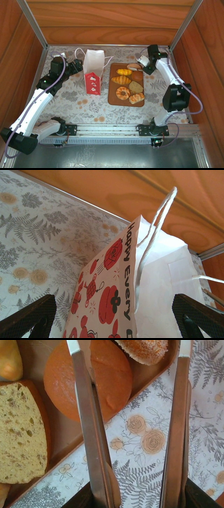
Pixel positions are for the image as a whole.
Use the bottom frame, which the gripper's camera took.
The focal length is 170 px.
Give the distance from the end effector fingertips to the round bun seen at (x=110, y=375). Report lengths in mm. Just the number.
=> 109
